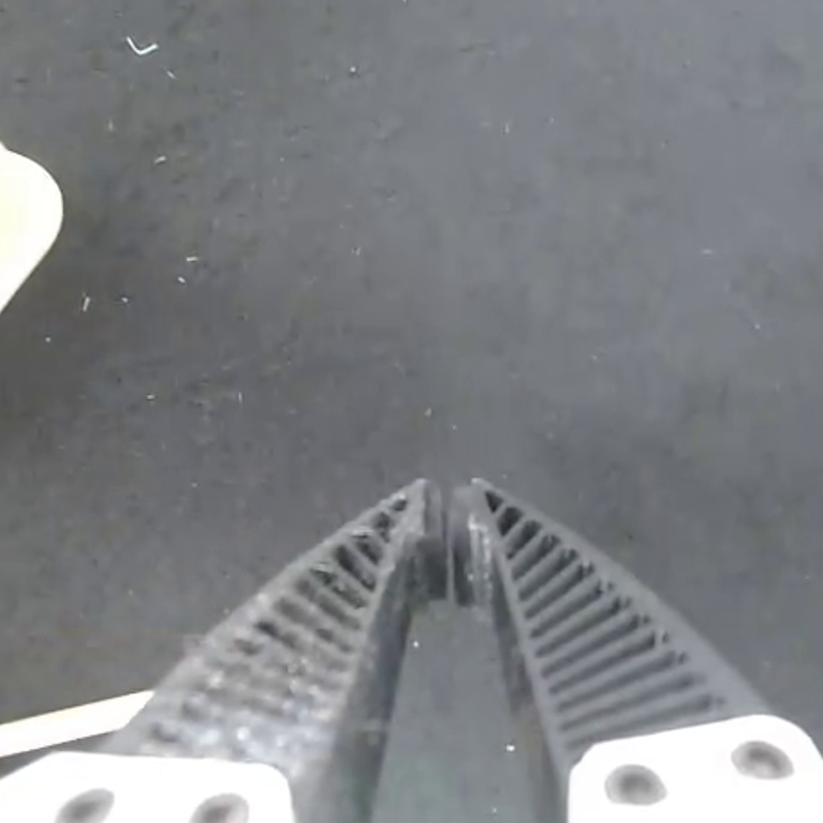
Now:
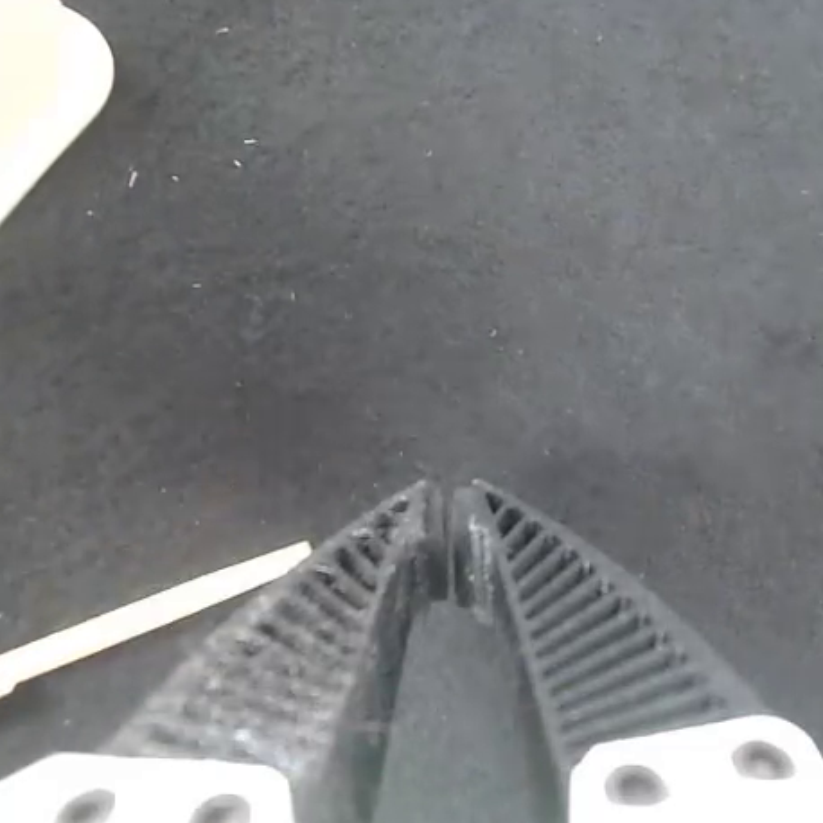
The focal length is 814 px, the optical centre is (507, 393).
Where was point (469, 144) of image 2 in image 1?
[396, 238]
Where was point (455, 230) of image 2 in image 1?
[389, 319]
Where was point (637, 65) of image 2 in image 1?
[544, 149]
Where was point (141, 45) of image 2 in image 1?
[85, 180]
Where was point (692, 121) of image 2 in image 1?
[600, 194]
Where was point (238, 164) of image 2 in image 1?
[182, 280]
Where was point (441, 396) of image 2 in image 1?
[387, 475]
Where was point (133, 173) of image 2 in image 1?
[86, 298]
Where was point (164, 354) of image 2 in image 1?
[125, 465]
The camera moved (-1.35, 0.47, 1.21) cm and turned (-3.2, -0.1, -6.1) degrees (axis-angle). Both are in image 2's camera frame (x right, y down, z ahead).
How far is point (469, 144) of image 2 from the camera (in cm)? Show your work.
Same point in image 1: (396, 238)
Lens distortion: small
Corrected for the turn = (396, 238) rotated by (3.2, 0.1, 6.1) degrees = (416, 179)
Shift in x = 416 - 469 = -53 px
Pixels from centre = 416 - 507 = -91 px
Depth = (focal length * move right - pixels from centre * move ahead) / shift = (814 * (-1.35) - (-91) * 1.21) / (-53) = (-1098.9 - (-110.11)) / (-53) = -988.79 / (-53) = 18.7 cm
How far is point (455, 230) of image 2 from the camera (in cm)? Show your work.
Same point in image 1: (389, 319)
Lens distortion: small
Corrected for the turn = (389, 319) rotated by (3.2, 0.1, 6.1) degrees = (401, 261)
Shift in x = 401 - 455 = -54 px
Pixels from centre = 401 - 507 = -106 px
Depth = (focal length * move right - pixels from centre * move ahead) / shift = (814 * (-1.35) - (-106) * 1.21) / (-54) = (-1098.9 - (-128.26)) / (-54) = -970.64 / (-54) = 18.0 cm
